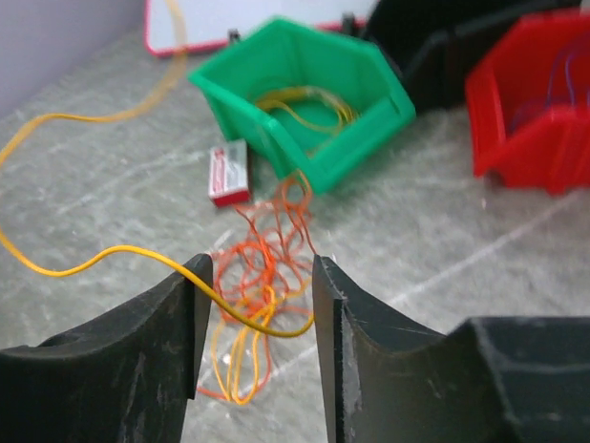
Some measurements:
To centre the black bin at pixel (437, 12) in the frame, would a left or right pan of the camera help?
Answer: right
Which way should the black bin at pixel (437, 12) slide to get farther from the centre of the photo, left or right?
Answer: right
